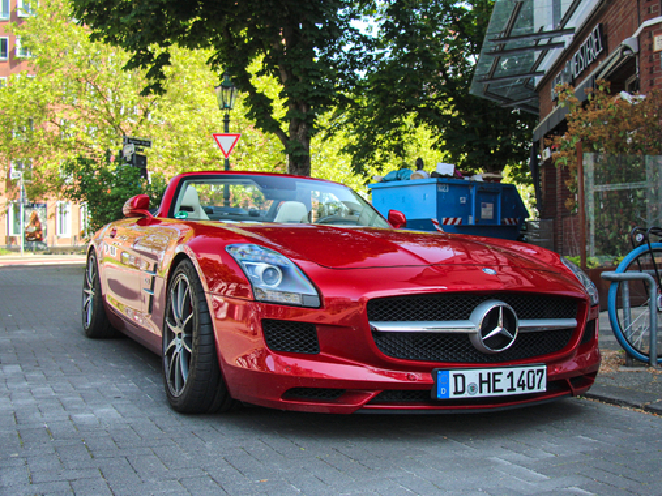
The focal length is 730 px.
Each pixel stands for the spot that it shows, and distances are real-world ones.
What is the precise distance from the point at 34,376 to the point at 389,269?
2.66m

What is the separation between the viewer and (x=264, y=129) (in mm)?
15661

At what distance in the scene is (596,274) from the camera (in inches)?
273

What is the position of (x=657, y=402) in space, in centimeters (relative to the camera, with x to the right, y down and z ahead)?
(173, 82, 380)

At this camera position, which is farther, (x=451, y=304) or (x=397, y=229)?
(x=397, y=229)

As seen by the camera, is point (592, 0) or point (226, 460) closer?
point (226, 460)

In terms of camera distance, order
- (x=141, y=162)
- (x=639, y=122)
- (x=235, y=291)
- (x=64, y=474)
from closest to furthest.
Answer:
1. (x=64, y=474)
2. (x=235, y=291)
3. (x=639, y=122)
4. (x=141, y=162)

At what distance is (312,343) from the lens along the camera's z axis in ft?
10.3

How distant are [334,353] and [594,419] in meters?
1.45

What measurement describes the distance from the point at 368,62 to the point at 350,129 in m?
6.08

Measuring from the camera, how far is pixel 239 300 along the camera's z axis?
3281mm

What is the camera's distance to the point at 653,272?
4.65 metres

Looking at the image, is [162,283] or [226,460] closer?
[226,460]

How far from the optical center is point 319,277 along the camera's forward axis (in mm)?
3218

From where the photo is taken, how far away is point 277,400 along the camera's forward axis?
10.4 ft

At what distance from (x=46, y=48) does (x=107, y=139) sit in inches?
198

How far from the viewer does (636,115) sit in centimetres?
756

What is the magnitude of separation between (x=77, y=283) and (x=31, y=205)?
29.3 meters

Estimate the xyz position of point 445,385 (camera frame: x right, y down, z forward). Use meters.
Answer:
(0.49, 0.59, 3.12)

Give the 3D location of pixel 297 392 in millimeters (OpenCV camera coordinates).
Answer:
(-146, 624, 3164)

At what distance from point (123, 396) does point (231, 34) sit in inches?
511

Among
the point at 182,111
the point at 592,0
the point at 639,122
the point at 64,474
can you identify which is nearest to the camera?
the point at 64,474

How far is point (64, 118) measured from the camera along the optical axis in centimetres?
3230
